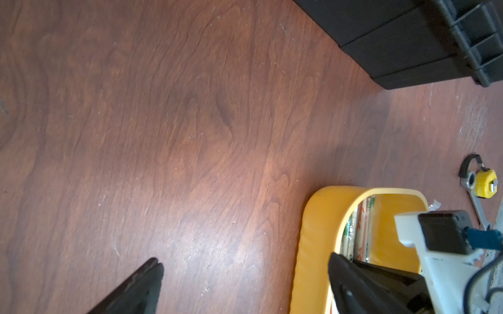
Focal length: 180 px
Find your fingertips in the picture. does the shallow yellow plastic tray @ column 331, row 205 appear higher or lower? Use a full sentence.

In the picture, the shallow yellow plastic tray @ column 331, row 205 appears higher than the fingertips.

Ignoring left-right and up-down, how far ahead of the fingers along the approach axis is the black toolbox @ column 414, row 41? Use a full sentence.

The gripper's remaining advance to be level with the black toolbox @ column 414, row 41 is 0.14m.

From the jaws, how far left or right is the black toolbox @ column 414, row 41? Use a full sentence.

For the fingers to line up with the black toolbox @ column 414, row 41, the hand should shift 0.16m to the right.

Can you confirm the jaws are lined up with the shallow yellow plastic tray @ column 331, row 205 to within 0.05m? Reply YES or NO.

NO

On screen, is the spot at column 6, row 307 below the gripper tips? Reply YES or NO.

YES.

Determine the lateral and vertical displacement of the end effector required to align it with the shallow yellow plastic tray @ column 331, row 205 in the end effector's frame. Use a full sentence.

To center the shallow yellow plastic tray @ column 331, row 205 on the tool axis, the gripper moves 0.09m to the right and 0.04m down.

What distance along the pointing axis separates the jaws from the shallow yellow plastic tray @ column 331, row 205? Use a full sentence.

Along where the gripper points, the separation between its tips and the shallow yellow plastic tray @ column 331, row 205 is 0.08m.

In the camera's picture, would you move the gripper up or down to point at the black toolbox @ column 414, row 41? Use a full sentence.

From the wrist cam's viewpoint, getting the tool on the black toolbox @ column 414, row 41 means going up.

